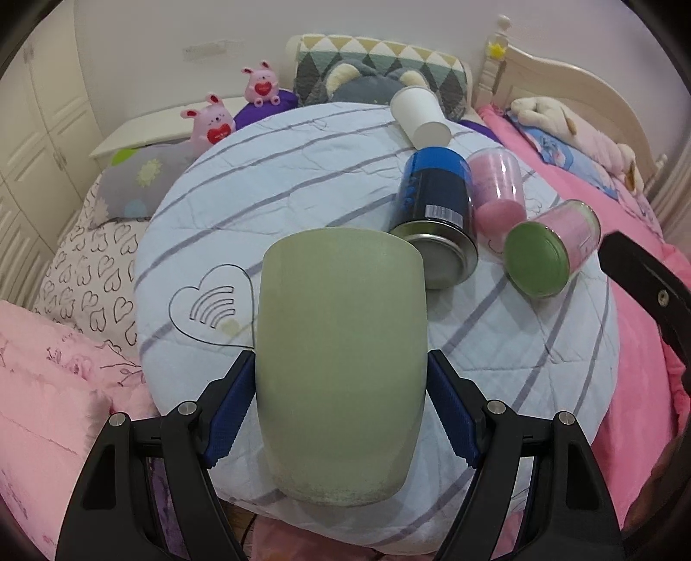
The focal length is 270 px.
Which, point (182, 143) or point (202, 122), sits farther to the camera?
point (182, 143)

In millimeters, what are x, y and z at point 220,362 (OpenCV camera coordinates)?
(-72, 48, 145)

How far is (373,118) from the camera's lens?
341mm

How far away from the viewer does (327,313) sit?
3.41 inches

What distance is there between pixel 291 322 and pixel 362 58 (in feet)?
3.426

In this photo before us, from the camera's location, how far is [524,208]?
0.617 feet

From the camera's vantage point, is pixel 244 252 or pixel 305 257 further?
pixel 244 252

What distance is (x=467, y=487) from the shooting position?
0.110m

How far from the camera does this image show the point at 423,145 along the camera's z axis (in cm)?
28.8

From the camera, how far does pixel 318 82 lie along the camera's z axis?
759 mm

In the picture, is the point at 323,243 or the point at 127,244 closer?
the point at 323,243

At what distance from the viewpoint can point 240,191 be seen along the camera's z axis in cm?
22.8

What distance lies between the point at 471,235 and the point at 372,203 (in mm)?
108

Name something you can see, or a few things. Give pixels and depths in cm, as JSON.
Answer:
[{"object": "blue can", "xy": [436, 206], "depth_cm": 14.9}, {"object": "white paper cup", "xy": [421, 114], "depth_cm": 26.6}, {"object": "pink plastic cup", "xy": [497, 189], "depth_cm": 19.1}, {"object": "round striped cushion", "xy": [281, 181], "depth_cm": 24.0}, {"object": "green-lidded pink jar", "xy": [549, 250], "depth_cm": 15.2}, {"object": "pale green cup", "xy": [341, 354], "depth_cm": 8.3}]

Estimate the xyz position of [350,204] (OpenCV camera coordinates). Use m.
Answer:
(0.009, -0.069, 0.227)

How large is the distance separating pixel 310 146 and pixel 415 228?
0.199 metres

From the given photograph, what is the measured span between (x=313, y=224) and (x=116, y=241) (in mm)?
946

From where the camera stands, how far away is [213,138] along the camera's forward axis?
45.8 centimetres
